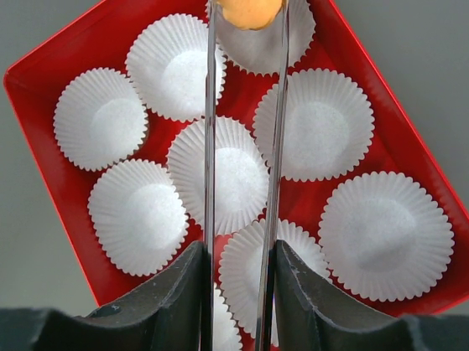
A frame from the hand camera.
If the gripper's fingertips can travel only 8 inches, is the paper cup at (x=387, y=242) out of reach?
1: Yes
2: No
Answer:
2
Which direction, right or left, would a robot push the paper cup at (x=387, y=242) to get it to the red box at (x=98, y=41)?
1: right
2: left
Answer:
2
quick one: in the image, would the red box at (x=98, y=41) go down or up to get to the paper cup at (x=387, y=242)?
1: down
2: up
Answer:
1
